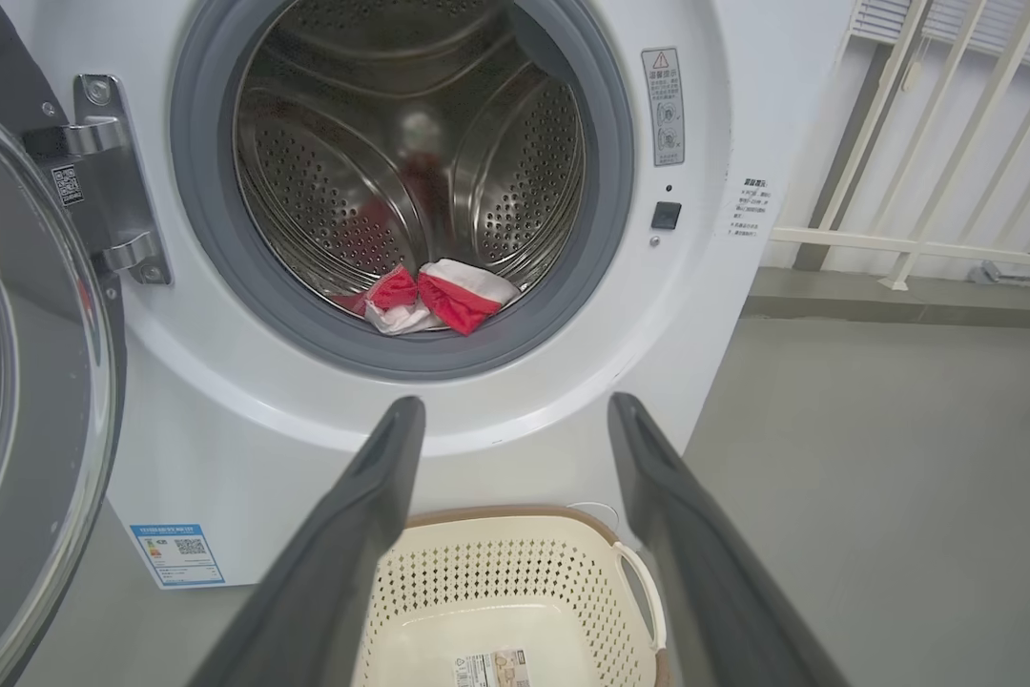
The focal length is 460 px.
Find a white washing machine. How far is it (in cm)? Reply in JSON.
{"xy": [541, 139], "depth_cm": 66.9}
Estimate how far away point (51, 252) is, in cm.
18.6
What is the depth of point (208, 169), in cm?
31.6
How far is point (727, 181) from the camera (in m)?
0.37
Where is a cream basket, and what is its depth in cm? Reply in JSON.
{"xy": [499, 578], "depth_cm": 56.6}
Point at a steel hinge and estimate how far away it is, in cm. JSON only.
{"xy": [83, 151], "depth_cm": 26.8}
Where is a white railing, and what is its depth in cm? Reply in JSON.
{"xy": [948, 230], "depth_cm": 153.6}
